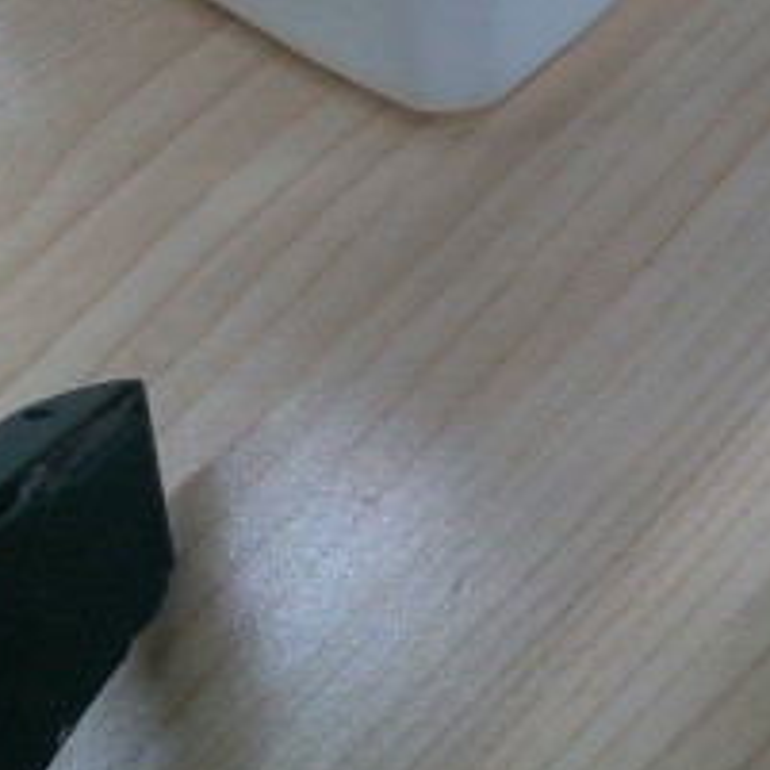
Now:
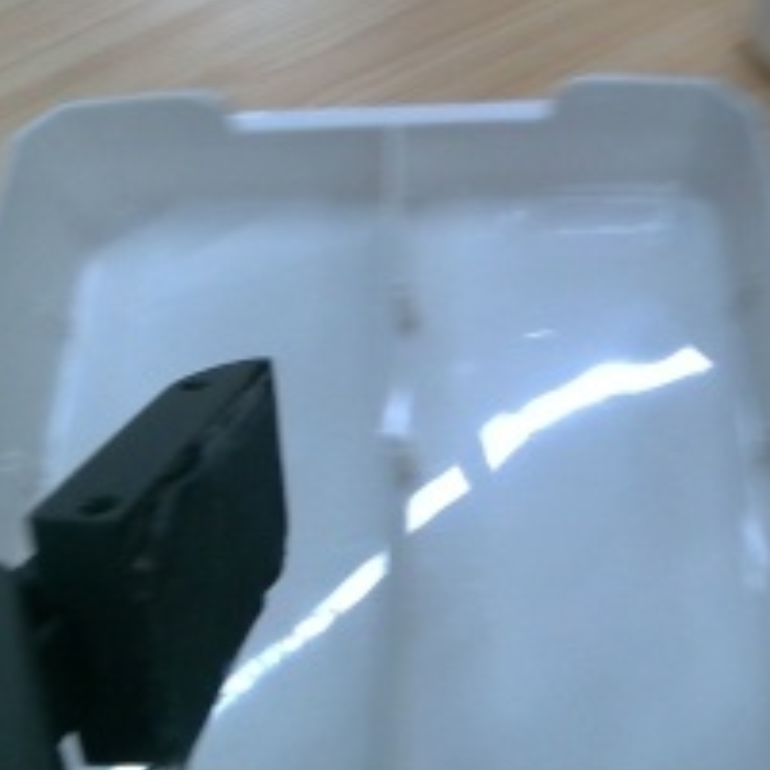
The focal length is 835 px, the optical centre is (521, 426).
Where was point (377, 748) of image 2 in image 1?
out of view
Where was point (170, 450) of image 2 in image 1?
on the gripper
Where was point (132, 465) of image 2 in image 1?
on the gripper
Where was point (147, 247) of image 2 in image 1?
out of view
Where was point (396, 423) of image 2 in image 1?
out of view
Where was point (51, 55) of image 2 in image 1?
out of view
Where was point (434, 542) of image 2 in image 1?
out of view
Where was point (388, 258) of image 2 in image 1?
out of view
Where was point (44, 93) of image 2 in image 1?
out of view
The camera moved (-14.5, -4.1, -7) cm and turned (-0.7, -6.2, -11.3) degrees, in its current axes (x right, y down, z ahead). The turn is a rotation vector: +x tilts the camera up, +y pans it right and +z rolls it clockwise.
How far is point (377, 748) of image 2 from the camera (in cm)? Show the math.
Same point in image 1: out of view, so can't triangulate
Depth by eye ≈ 16.5 cm
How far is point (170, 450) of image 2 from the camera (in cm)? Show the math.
Same point in image 1: it moves with the camera, so can't triangulate
Depth by eye ≈ 8.0 cm
